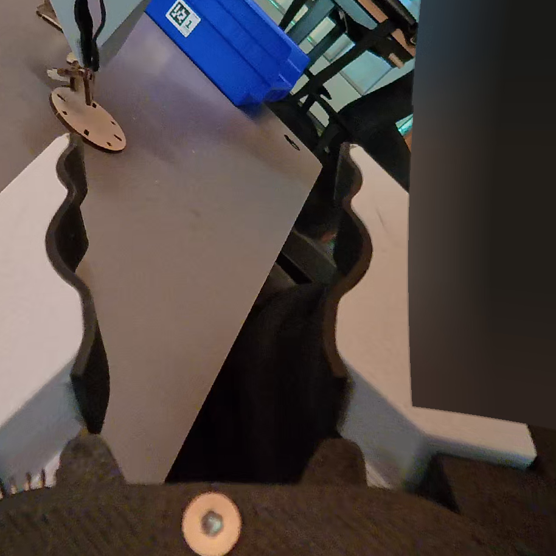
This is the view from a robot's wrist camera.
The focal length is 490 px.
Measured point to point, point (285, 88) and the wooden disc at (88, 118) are 47.6 centimeters apart.
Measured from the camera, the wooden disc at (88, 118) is 27.3 centimeters away.
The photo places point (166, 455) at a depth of 17.5 centimeters.
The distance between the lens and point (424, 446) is 7.0 centimeters.
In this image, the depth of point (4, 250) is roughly 8.6 centimeters.
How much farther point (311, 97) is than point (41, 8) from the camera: 174.9 centimeters.
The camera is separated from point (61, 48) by 30.9 centimeters.
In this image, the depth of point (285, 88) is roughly 69.2 centimeters.
